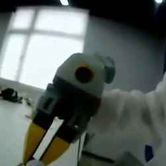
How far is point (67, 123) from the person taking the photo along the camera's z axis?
0.180 meters

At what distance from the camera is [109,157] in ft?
7.682

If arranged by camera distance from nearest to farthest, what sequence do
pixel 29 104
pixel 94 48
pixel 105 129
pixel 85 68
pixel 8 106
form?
pixel 85 68
pixel 105 129
pixel 8 106
pixel 29 104
pixel 94 48

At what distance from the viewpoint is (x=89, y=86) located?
0.676 feet

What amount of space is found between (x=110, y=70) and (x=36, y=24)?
2.779 m

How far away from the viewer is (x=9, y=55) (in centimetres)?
251.4

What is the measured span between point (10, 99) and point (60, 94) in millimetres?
1449

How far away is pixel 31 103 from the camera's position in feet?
4.934

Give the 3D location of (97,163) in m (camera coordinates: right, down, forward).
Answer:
(0.352, 1.382, 2.211)

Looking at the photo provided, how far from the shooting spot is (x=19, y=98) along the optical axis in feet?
4.955

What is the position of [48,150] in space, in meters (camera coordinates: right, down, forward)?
(-0.035, 0.075, 0.139)

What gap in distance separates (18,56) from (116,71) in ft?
6.114

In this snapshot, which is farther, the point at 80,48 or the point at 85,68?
the point at 80,48

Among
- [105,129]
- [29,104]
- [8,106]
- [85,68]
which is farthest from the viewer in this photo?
[29,104]

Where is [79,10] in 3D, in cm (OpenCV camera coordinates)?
(4.8, -146.3, 256.5)

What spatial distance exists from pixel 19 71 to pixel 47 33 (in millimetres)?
942

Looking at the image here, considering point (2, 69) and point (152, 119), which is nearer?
point (152, 119)

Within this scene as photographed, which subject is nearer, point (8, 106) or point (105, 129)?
point (105, 129)

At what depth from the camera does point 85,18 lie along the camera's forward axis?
253.6 cm

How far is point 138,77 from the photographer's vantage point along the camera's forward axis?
2406 millimetres

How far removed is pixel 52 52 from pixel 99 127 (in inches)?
94.17

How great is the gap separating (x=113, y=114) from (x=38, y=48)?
2508mm

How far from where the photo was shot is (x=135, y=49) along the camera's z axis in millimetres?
2452
